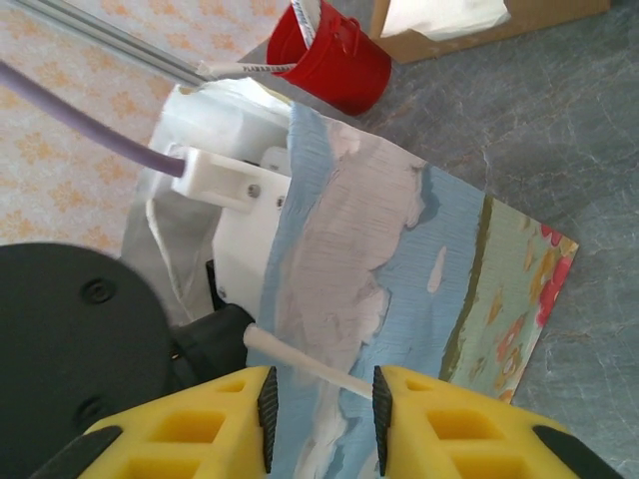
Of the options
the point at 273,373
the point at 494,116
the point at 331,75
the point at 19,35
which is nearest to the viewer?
the point at 273,373

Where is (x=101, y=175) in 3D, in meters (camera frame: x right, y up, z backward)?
(-0.434, 0.120, -0.757)

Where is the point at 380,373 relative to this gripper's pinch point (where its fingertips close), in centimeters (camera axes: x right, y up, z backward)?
(1.2, 0.5, 0.9)

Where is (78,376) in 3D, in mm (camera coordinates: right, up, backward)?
(-48, -27, -75)

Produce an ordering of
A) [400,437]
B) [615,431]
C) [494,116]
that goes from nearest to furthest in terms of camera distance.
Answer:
[400,437]
[615,431]
[494,116]

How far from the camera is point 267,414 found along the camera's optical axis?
0.081 m

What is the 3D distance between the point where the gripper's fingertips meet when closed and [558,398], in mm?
263

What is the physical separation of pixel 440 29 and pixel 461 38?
2.2cm

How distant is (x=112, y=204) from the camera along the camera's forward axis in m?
0.767

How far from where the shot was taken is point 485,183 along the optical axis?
0.350 m

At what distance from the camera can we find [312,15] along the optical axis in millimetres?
378

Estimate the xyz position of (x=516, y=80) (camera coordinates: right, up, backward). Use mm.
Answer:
(173, 139, -346)

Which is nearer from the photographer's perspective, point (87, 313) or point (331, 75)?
point (87, 313)

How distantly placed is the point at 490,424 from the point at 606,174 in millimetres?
292

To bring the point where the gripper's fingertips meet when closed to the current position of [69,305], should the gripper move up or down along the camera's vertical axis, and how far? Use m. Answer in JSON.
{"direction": "up", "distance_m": 0.020}

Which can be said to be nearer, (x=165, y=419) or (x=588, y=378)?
(x=165, y=419)

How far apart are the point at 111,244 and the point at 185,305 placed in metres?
0.705

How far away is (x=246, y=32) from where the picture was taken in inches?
29.11

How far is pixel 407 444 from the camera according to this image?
0.198 ft

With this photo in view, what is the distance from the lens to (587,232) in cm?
28.4

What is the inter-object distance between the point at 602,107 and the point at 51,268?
0.357 meters

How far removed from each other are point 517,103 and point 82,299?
36.6cm

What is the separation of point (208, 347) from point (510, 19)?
37.0 centimetres

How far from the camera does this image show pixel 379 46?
0.428 metres

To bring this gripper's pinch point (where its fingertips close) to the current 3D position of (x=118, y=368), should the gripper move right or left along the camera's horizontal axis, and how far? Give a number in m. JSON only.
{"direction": "left", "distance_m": 0.042}

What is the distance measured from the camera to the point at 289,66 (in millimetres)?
440

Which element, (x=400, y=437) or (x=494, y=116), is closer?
(x=400, y=437)
